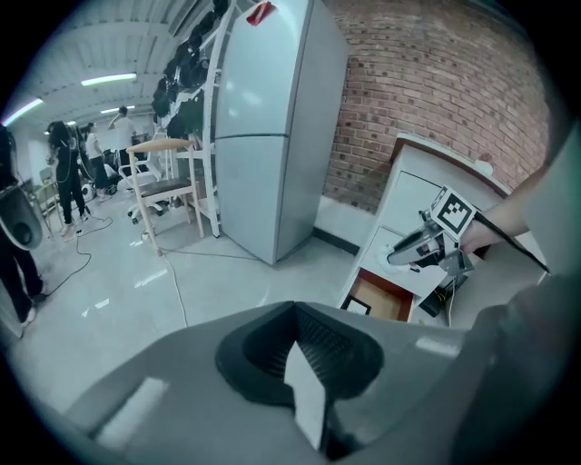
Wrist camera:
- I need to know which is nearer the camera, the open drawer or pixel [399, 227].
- Pixel [399, 227].
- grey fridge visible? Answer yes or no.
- Yes.
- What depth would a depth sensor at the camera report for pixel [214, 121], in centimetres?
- 60.3 cm.
